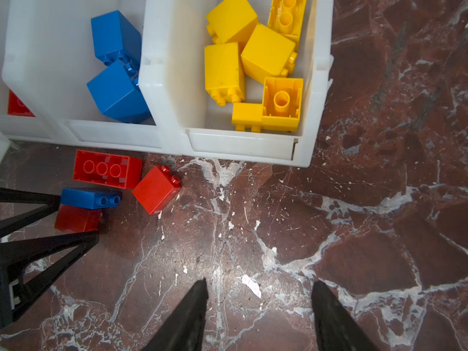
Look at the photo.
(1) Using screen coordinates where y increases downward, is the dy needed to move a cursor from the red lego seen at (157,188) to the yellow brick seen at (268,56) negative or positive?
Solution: negative
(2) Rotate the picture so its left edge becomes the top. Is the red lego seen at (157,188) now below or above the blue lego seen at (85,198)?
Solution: below
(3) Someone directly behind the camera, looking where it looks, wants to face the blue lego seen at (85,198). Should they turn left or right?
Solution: left
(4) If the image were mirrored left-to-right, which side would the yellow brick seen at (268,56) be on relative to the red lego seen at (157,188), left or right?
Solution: left
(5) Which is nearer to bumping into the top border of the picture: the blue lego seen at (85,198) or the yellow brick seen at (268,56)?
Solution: the yellow brick
